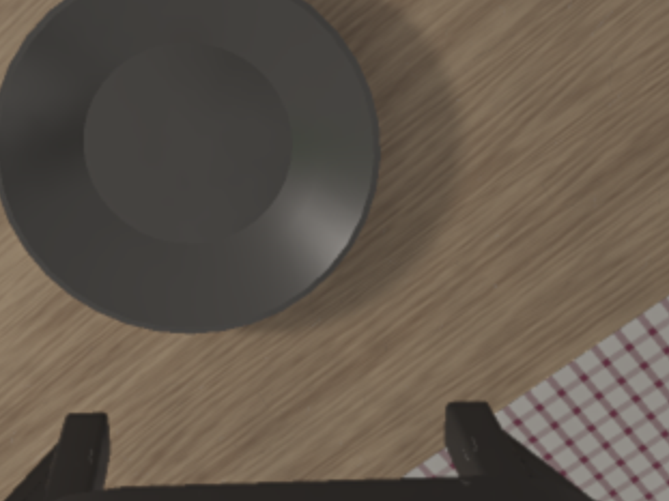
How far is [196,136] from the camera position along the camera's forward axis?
38.1 centimetres

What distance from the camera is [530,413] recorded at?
1.34 meters

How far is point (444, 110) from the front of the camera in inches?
15.50

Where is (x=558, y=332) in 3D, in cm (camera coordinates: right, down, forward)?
(10.8, 3.8, 44.5)

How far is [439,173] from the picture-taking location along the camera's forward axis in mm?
405

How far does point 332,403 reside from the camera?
1.469ft

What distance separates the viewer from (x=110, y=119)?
0.37 metres

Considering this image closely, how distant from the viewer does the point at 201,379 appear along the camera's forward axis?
435mm

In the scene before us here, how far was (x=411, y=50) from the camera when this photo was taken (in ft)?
1.25

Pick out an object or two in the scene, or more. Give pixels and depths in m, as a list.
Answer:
- plate [186, 147]: 0.383 m
